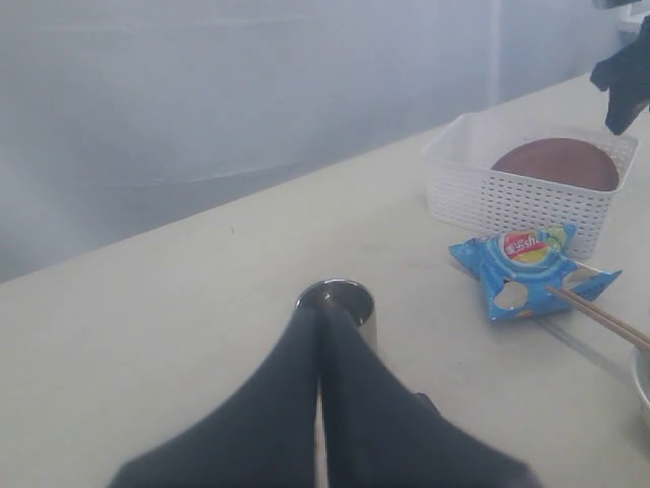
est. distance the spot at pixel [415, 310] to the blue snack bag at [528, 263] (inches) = 4.6
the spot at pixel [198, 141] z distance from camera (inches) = 32.4
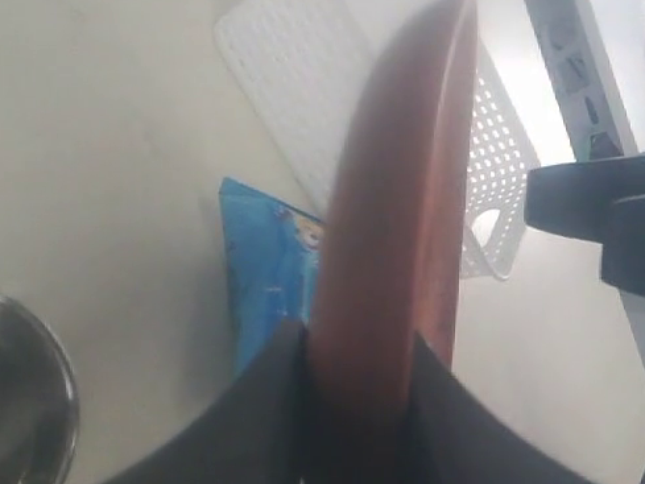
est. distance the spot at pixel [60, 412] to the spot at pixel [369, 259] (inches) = 4.5
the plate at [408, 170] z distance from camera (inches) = 3.7
